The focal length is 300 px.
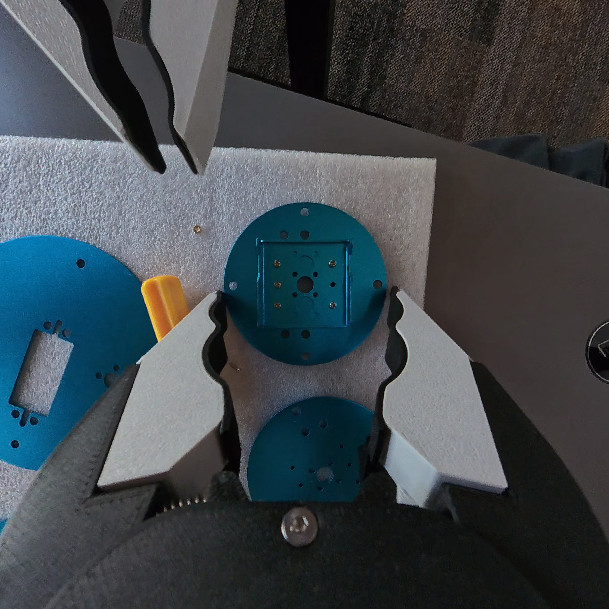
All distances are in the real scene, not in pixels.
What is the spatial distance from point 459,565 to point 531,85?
3.901 feet

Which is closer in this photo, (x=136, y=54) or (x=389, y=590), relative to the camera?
(x=389, y=590)

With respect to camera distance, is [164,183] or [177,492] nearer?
[177,492]

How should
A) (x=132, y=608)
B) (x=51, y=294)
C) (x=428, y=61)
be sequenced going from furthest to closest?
(x=428, y=61), (x=51, y=294), (x=132, y=608)

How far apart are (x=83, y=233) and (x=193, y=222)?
0.056 m

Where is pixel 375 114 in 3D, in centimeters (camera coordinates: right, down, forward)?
(17.0, -44.6, 73.0)

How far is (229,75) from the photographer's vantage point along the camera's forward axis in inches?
6.14

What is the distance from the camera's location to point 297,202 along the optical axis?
15.3 centimetres

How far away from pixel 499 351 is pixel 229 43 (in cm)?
17.1

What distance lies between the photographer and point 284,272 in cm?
14.8

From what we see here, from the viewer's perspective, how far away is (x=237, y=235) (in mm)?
153

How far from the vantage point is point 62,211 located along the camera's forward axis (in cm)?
15.6

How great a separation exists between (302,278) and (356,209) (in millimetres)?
44

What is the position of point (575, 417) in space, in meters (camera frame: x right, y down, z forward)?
(0.142, 0.060, 0.152)

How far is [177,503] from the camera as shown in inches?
2.52

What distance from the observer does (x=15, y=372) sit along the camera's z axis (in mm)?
154

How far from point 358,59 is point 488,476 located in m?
1.068

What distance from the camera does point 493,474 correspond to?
0.193 feet

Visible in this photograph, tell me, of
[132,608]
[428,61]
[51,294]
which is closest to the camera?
[132,608]

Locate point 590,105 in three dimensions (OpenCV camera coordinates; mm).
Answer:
(792, -546, 841)

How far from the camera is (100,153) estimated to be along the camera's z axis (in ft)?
0.509

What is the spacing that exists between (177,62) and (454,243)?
0.136 meters
